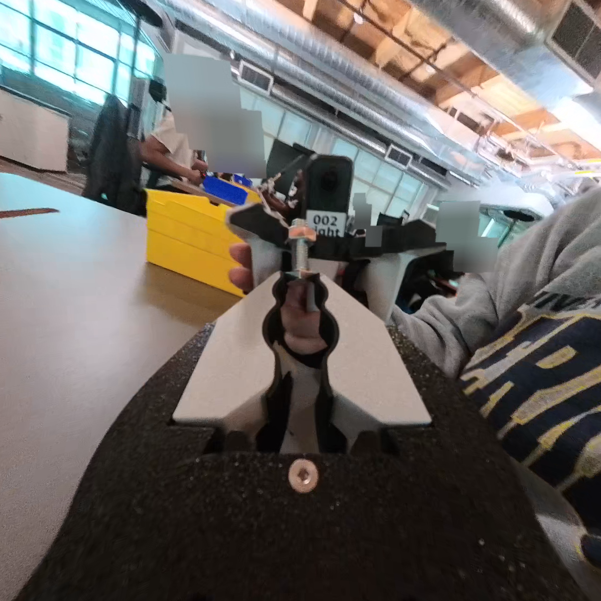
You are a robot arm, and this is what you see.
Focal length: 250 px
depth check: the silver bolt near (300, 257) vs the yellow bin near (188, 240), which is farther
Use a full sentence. Between the silver bolt near (300, 257) and the yellow bin near (188, 240), the greater distance from the camera belongs to the yellow bin.
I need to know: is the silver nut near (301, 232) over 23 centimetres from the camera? Nope
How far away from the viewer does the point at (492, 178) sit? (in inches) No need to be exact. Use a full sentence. From where the picture was taken, the point at (492, 178) is about 195 inches away.
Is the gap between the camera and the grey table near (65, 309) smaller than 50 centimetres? Yep
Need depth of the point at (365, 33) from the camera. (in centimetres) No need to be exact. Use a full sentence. The estimated depth of the point at (365, 33) from the camera is 374 centimetres.
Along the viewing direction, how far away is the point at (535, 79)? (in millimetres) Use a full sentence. The estimated depth of the point at (535, 79) from the camera is 2295 millimetres.
